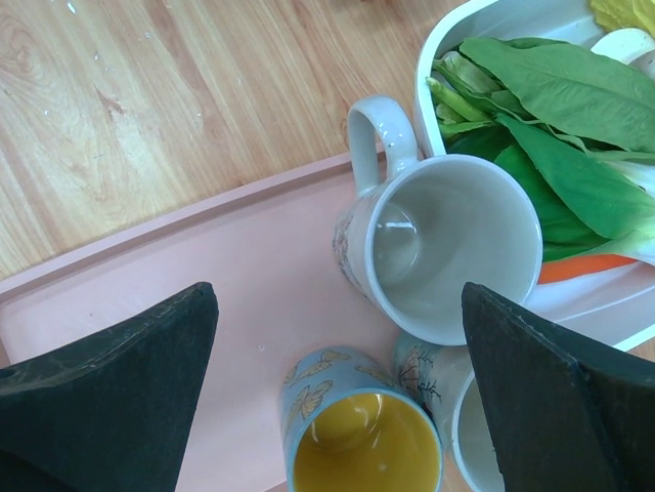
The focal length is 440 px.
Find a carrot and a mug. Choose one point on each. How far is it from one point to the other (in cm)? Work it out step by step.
Carrot: at (584, 269), depth ~ 37.0 cm
Mug: at (436, 228), depth ~ 31.9 cm
Gap in the image plane ~ 14.1 cm
Depth gap = 37.0 - 31.9 = 5.1 cm
Straight-line distance = sqrt(gap in the image plane**2 + depth gap**2) = sqrt(14.1**2 + 5.1**2) = 15.0 cm
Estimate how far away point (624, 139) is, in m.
0.33
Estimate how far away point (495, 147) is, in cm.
29.7
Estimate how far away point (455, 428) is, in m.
0.22
